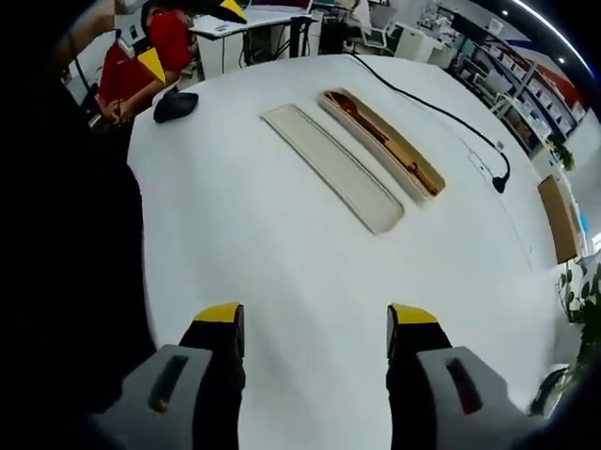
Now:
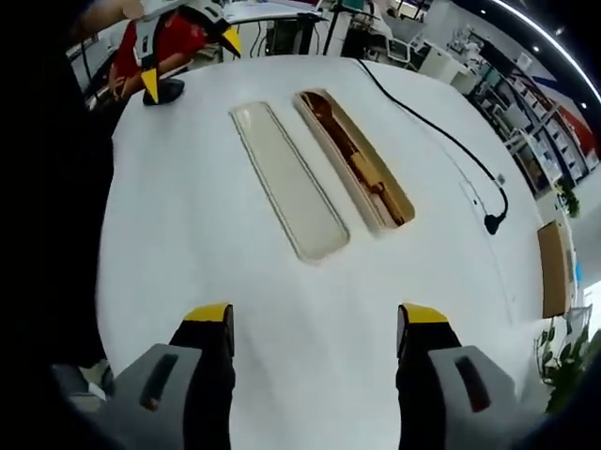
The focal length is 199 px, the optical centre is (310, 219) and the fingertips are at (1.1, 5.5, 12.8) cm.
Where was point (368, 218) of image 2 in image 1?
[413, 193]
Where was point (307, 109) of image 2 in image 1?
[335, 106]
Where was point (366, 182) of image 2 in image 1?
[403, 164]
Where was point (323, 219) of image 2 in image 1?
[380, 200]
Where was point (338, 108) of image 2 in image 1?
[360, 103]
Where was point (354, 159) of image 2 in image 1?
[388, 146]
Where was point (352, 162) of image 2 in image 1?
[388, 149]
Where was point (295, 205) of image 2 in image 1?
[355, 191]
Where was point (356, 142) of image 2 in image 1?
[383, 131]
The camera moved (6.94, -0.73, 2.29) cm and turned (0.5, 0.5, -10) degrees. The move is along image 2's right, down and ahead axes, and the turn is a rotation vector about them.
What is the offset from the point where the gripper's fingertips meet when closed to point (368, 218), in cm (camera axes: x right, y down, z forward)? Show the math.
In image 1: (413, 193)
Lens distortion: too large to triangulate
Estimated depth ≈ 20.6 cm
Right of the camera ≈ 6.2 cm
Down from the camera ≈ -0.1 cm
Offset = (right, down, depth) − fingertips = (6.2, -0.1, 20.6) − (1.1, 5.5, 12.8) = (5.1, -5.6, 7.8) cm
Is that point where the fingertips would close? no
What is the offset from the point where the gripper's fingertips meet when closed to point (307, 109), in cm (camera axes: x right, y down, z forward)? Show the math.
In image 1: (335, 106)
Lens distortion: too large to triangulate
Estimated depth ≈ 24.5 cm
Right of the camera ≈ -0.4 cm
Down from the camera ≈ -15.3 cm
Offset = (right, down, depth) − fingertips = (-0.4, -15.3, 24.5) − (1.1, 5.5, 12.8) = (-1.5, -20.8, 11.7) cm
Is that point where the fingertips would close? no
